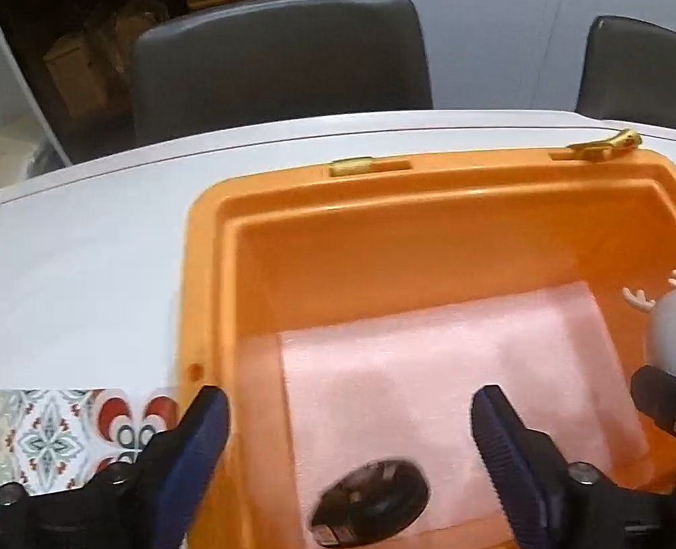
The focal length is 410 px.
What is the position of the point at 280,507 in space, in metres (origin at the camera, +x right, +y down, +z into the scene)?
(-0.029, 0.116, 0.182)

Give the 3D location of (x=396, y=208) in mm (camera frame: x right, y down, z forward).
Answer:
(29, -33, 203)

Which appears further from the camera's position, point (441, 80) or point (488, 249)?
point (441, 80)

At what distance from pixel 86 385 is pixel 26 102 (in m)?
1.326

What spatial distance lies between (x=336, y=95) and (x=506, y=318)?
351 millimetres

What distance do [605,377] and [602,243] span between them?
0.102 m

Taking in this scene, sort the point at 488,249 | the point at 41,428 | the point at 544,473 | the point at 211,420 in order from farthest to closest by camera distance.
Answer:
1. the point at 41,428
2. the point at 488,249
3. the point at 211,420
4. the point at 544,473

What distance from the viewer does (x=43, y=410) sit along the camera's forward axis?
10.92 inches

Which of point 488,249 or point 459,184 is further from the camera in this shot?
point 488,249

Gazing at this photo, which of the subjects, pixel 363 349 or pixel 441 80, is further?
pixel 441 80

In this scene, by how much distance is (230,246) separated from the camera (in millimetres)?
191

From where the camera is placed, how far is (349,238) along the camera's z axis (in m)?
0.218

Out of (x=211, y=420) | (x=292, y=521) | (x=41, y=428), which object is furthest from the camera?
(x=41, y=428)

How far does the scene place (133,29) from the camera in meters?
0.780

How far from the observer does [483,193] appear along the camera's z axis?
7.99 inches

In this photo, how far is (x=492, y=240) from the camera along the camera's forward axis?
237 millimetres

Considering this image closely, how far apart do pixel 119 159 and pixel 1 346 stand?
0.857 ft

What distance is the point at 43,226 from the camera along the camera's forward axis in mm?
395

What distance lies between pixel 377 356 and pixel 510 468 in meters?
0.203

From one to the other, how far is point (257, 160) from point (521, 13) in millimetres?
707

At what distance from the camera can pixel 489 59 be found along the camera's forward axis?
0.796m

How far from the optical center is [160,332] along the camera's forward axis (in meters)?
0.316

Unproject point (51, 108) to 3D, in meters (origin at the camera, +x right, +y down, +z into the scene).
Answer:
(-0.745, -0.434, 0.820)
